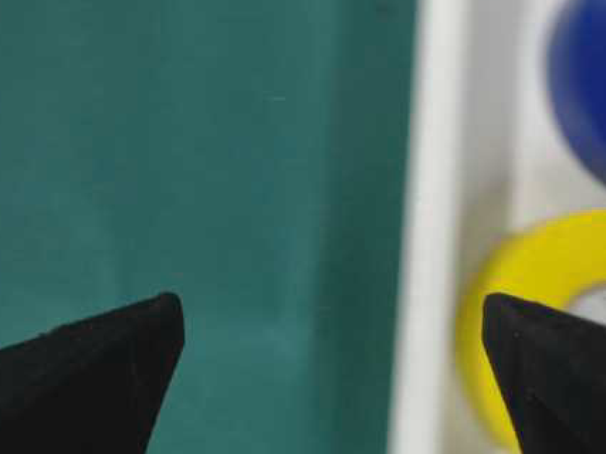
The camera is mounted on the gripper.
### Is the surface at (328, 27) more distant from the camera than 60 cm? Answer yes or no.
no

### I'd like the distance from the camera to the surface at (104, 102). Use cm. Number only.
23.7

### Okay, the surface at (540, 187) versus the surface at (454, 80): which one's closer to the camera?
surface at (454, 80)

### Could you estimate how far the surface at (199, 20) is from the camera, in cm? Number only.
24.3

